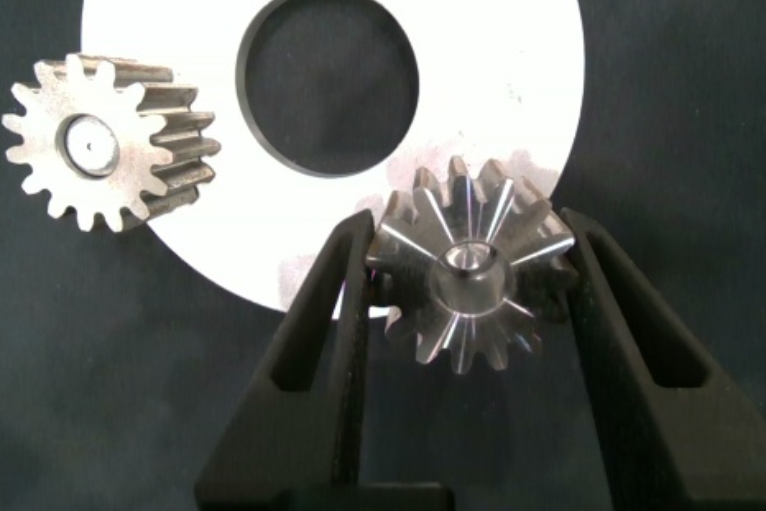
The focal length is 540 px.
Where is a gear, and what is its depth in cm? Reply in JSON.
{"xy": [109, 127], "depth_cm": 12.5}
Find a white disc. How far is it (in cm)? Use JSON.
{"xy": [175, 7], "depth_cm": 14.4}
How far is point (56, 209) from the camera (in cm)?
13.1
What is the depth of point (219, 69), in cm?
14.8
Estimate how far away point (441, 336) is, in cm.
10.8
